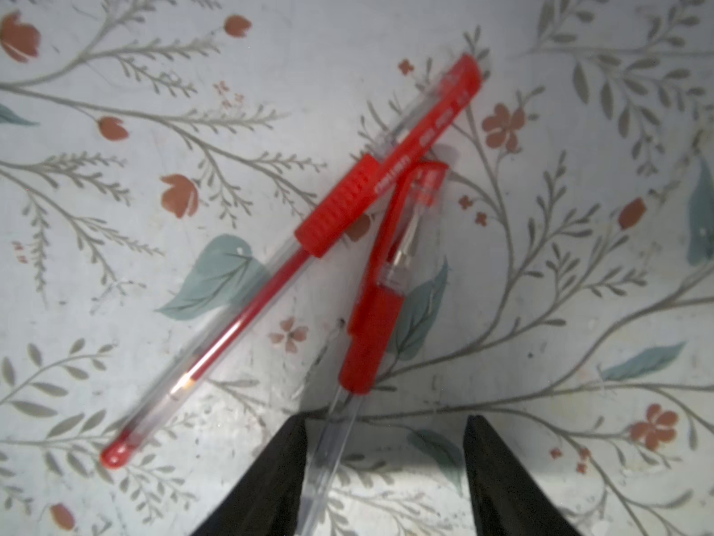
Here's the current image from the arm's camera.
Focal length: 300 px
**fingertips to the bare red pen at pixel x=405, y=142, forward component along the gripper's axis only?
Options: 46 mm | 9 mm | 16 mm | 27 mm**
27 mm

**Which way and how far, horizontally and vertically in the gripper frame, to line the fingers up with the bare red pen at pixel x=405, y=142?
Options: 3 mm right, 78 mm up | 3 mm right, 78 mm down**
3 mm right, 78 mm up

